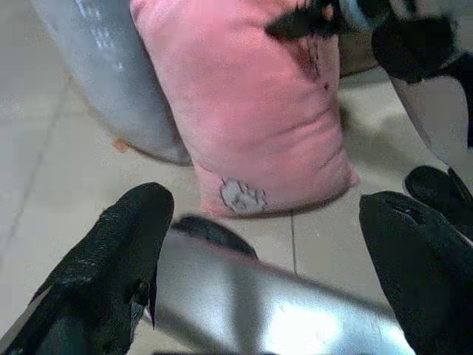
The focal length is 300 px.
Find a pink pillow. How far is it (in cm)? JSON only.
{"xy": [252, 96], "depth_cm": 38.1}
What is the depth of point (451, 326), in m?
0.064
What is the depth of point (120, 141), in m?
0.680
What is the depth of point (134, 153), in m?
0.656
